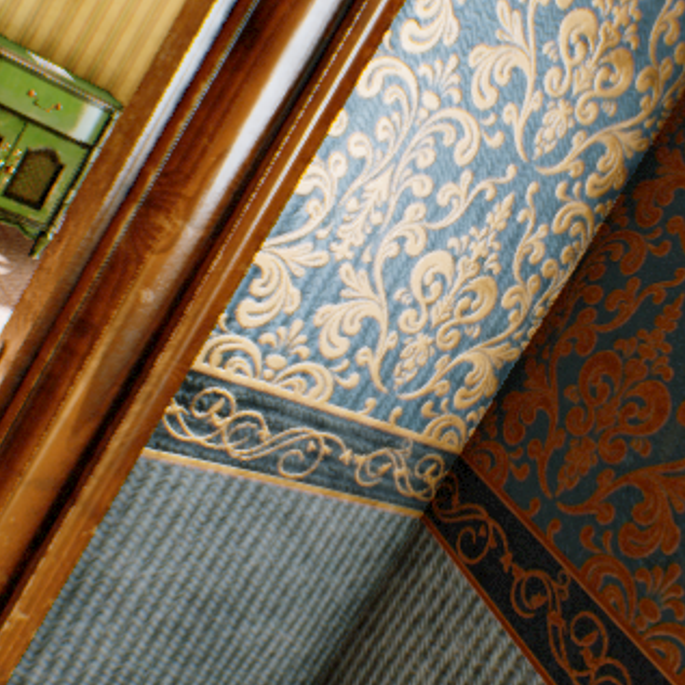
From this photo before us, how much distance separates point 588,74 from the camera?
4.12 ft

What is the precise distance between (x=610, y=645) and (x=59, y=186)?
470 centimetres

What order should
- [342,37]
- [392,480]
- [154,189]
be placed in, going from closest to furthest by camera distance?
[342,37] < [154,189] < [392,480]

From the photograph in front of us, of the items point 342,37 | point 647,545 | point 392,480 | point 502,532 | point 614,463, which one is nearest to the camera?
point 342,37

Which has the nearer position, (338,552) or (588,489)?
(588,489)

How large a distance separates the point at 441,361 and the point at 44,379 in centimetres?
72

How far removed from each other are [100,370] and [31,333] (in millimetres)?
119

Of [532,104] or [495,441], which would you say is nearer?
[532,104]

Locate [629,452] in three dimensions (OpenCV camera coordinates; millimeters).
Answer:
(536, 202, 1246)

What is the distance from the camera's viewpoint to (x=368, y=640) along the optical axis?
5.42ft

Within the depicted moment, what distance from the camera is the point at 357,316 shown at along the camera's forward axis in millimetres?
1311

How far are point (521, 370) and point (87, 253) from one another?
0.90 metres

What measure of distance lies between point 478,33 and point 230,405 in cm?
79

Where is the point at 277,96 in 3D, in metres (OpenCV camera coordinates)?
(-0.09, -0.37, 1.03)

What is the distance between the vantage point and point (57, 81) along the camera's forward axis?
15.0 ft

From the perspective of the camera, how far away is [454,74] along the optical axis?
1.15 metres

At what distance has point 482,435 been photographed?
5.09 ft

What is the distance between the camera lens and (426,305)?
136 cm

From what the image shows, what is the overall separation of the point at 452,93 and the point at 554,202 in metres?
0.35

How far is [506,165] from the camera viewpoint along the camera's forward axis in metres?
1.28

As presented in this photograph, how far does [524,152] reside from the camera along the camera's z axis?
128 cm

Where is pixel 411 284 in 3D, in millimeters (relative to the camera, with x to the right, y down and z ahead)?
(139, -116, 1325)

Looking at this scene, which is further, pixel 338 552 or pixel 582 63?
pixel 338 552
